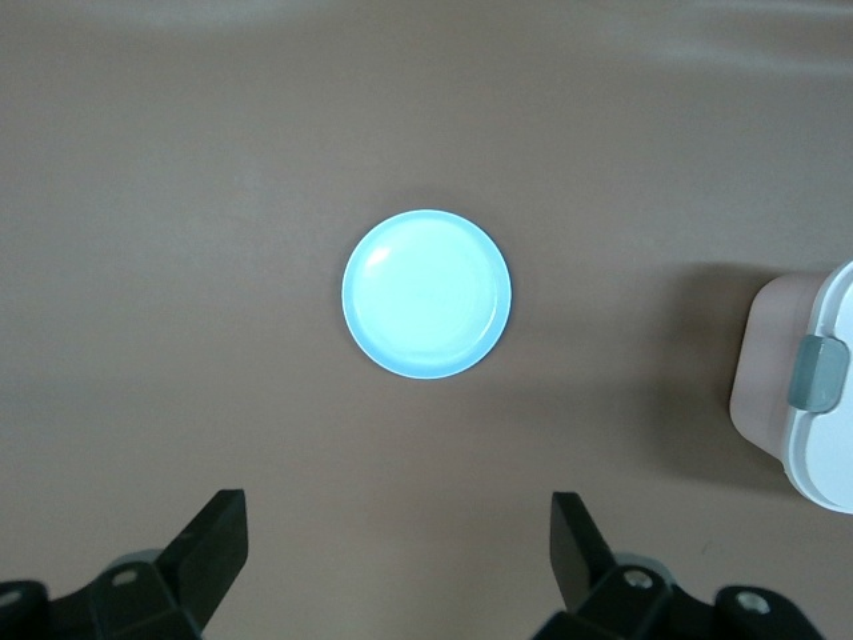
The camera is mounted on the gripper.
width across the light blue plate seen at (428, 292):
18.6 centimeters
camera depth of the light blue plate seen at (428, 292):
58.1 centimeters
